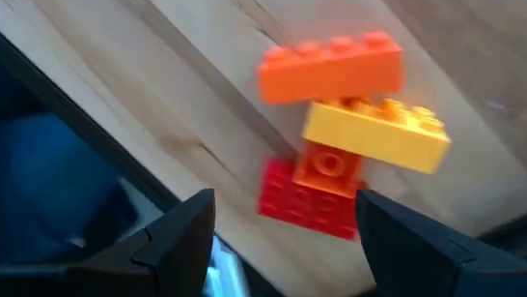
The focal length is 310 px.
[INFO] which nearer the red block near (314, 209) or the orange block near (352, 69): The orange block
[INFO] the orange block near (352, 69) size along longest axis: 6.1 centimeters
